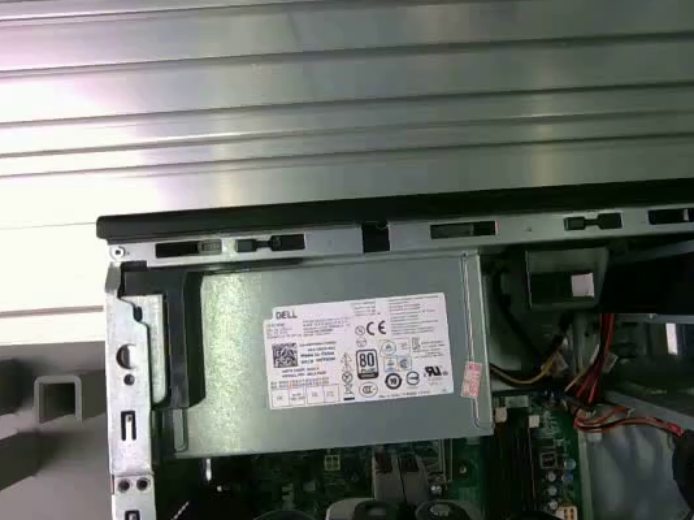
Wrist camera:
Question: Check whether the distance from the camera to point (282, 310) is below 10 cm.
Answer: No

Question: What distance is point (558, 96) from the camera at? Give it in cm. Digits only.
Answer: 38.4

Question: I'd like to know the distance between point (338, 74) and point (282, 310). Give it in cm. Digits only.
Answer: 23.6

